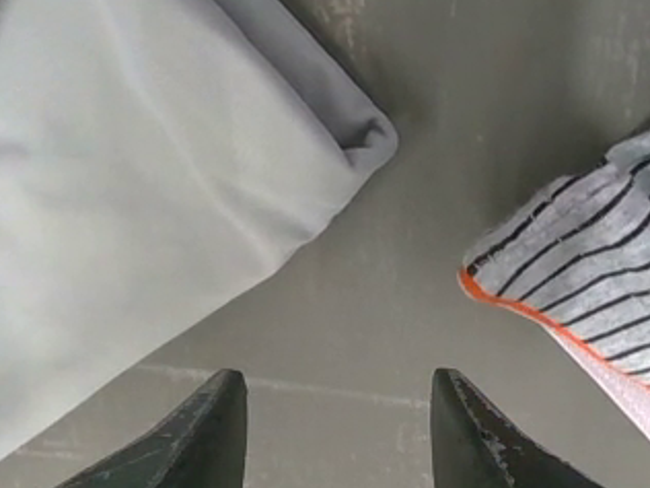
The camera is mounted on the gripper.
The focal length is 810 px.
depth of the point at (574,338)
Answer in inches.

Around 6.1 inches.

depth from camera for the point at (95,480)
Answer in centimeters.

I'd estimate 9.2 centimeters.

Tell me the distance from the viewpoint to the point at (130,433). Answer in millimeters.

The camera is 222 millimeters from the point at (130,433).

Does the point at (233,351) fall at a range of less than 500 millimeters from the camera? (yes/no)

Yes.

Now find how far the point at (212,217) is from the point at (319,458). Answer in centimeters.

They're about 7.2 centimeters apart.

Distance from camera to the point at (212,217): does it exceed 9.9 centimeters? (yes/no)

Yes.

